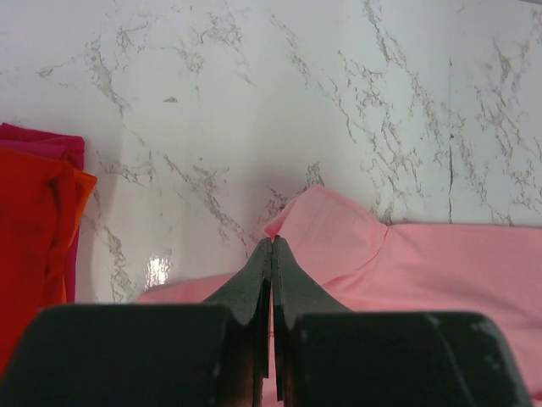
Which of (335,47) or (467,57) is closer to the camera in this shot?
(335,47)

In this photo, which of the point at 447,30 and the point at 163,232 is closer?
the point at 163,232

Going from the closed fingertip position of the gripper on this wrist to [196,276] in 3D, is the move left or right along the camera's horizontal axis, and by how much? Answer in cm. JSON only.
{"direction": "left", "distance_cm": 7.1}

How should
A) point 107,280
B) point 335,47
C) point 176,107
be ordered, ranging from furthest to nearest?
point 335,47
point 176,107
point 107,280

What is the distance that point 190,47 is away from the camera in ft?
1.044

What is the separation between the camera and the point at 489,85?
373mm

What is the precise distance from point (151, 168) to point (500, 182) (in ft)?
1.212

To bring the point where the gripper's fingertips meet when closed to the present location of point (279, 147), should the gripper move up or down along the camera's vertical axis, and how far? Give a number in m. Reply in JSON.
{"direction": "up", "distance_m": 0.075}

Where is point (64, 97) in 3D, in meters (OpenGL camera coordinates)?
(-0.190, 0.096, -0.296)

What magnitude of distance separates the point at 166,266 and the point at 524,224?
38.5 cm

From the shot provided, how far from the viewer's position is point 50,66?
29.6 centimetres

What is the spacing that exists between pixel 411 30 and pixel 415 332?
16.10 inches

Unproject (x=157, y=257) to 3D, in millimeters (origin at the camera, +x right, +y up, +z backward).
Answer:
(-107, -48, -300)

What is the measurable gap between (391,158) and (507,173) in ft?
0.465

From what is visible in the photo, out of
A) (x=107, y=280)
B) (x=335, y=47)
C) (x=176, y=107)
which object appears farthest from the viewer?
(x=335, y=47)

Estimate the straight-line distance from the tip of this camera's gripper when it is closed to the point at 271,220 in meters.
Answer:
0.166

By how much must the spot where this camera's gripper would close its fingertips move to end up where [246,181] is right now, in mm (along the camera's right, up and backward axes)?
(-26, 41, -169)

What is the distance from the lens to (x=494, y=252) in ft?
1.170

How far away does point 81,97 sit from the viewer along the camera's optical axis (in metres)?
0.298

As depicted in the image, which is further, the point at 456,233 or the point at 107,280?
the point at 456,233

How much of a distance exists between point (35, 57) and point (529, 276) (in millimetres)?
543

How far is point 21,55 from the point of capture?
0.959 ft

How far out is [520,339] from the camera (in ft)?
1.163

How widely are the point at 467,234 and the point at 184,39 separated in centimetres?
35.2

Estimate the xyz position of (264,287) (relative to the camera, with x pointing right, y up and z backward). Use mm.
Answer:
(-3, -23, -92)

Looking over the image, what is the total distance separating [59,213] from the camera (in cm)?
23.3

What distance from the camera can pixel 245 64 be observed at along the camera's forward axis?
0.326m
